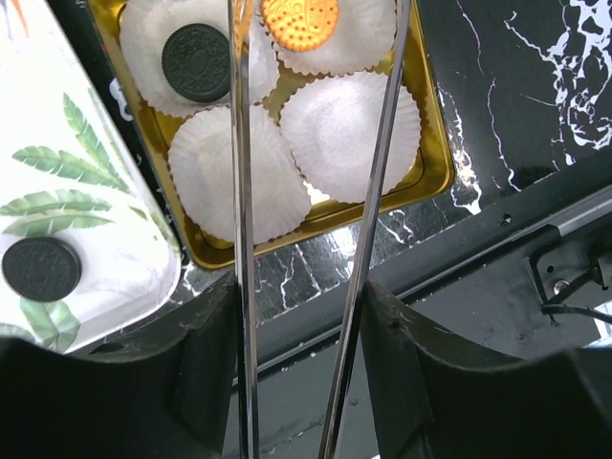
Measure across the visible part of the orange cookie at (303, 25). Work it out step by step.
Real span ≈ 4.3 cm
Endpoints: (267, 25), (336, 25)
Span in pixels = 336 - 267 = 69 px
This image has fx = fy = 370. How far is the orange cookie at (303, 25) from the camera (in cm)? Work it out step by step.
Distance = focal length · real span / span in pixels = 370 · 4.3 / 69 = 23.1 cm
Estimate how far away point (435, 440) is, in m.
0.065
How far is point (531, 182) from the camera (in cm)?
29.0
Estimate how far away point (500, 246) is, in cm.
31.1
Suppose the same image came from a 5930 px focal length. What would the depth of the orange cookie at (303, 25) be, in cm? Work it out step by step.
Distance = focal length · real span / span in pixels = 5930 · 4.3 / 69 = 369.6 cm
